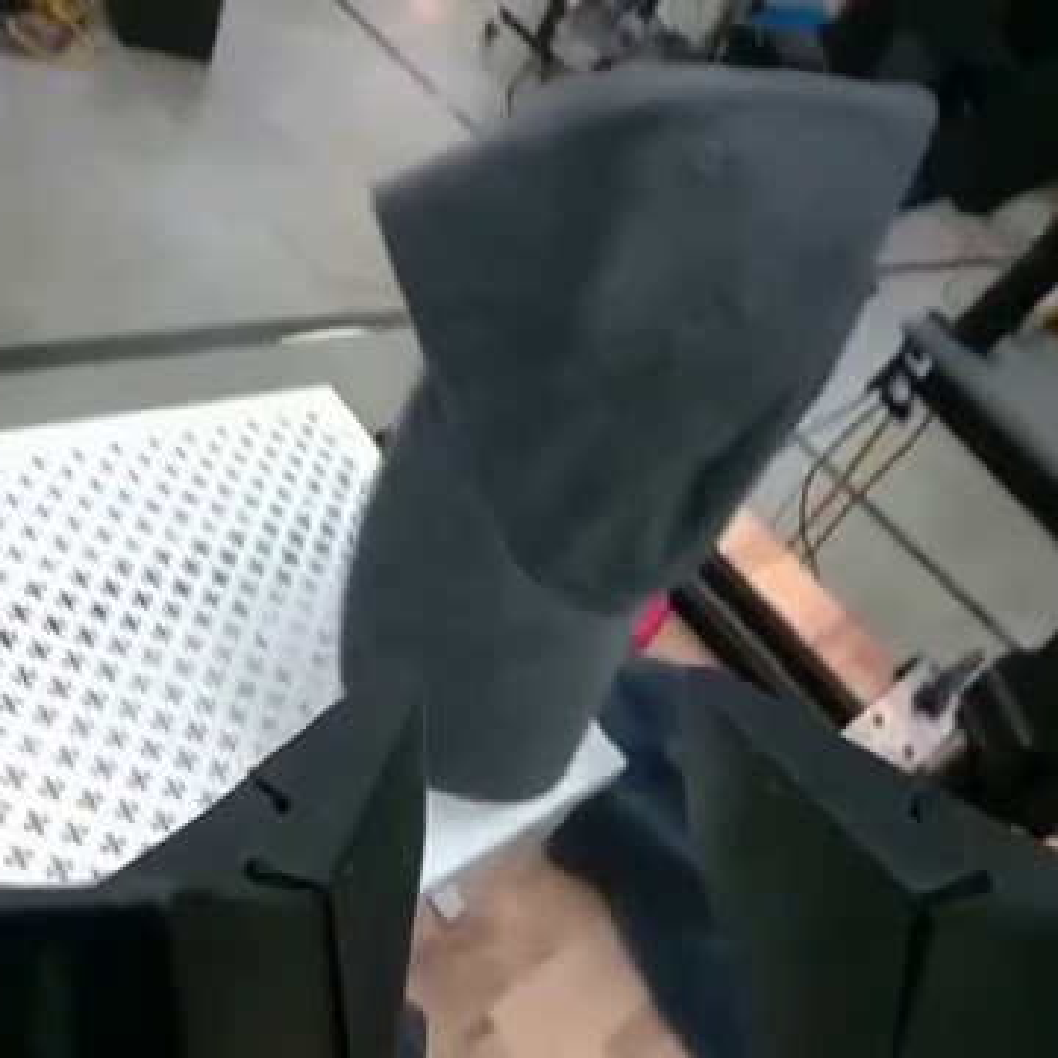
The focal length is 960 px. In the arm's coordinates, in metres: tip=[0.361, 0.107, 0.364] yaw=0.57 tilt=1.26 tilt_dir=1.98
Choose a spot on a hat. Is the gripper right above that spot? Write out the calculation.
Hat: pixel (624, 383)
Spot straight below the gripper: below the image
Error right in the image ≈ 0.036 m
Error up in the image ≈ 0.124 m
Image right, in the arm's axes = (cos(yaw), sin(yaw)) = (cos(0.57), sin(0.57)) = (0.842, 0.540)
Image up, in the arm's axes = (-sin(yaw), cos(yaw)) = (-0.540, 0.842)
Move = error right × image right + error up × image up = 0.036 × (0.842, 0.540) + 0.124 × (-0.540, 0.842) = (-0.037, 0.124) m
New position = tip + move = (0.361, 0.107) + (-0.037, 0.124) = (0.324, 0.231) m
Length of the move = √((-0.037)² + 0.124²) = 0.129 m
Lined up (within 0.02 m)? 0.129 ≥ 0.02, so no
